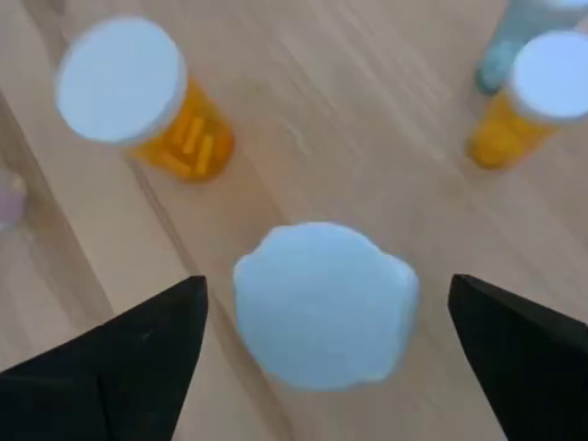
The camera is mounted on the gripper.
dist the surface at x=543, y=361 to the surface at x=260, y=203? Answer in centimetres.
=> Somewhere around 13.3 cm.
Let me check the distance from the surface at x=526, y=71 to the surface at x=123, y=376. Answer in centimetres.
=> Estimated: 12.7 cm.
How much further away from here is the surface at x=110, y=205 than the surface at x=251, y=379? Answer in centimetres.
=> The surface at x=110, y=205 sits 2.6 cm further back.
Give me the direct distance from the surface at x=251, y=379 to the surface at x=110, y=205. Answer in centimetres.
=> It's about 11.0 cm.
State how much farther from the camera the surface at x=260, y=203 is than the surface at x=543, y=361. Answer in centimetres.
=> Roughly 11.2 cm farther from the camera.
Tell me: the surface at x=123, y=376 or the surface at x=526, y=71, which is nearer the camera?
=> I'd say the surface at x=123, y=376.
